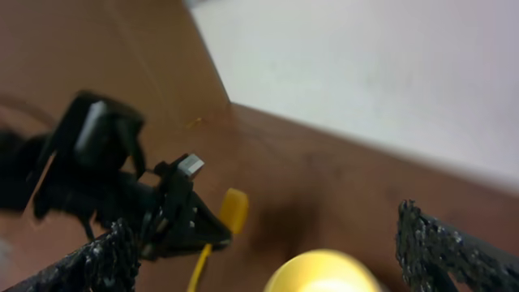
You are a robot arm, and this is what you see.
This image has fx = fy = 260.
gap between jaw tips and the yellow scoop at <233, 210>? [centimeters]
The yellow scoop at <233, 210> is 25.8 centimetres away.
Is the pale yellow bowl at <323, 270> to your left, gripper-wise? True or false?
False
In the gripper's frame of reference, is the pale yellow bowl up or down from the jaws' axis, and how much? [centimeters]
About 18.7 centimetres down.
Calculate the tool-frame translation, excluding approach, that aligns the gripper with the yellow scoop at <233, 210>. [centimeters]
The gripper should go 3.3 centimetres left and 15.1 centimetres down.
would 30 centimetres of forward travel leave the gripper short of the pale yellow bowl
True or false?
False
